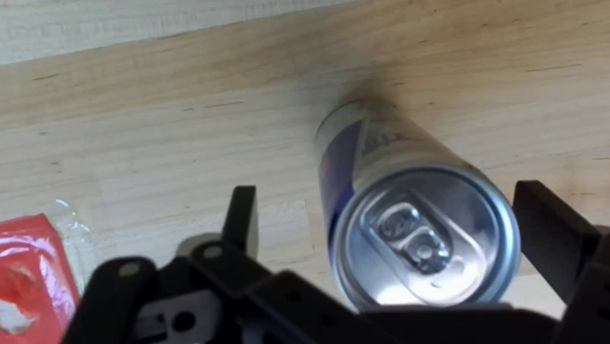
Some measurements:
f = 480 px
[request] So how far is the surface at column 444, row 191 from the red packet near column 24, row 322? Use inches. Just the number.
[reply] 10.1
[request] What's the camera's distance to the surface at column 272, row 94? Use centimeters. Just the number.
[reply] 24.0
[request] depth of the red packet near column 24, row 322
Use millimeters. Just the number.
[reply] 273
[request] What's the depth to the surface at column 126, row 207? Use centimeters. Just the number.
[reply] 25.5
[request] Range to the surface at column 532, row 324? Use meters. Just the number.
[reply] 0.095
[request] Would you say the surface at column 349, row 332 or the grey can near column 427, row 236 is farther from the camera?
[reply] grey can near column 427, row 236
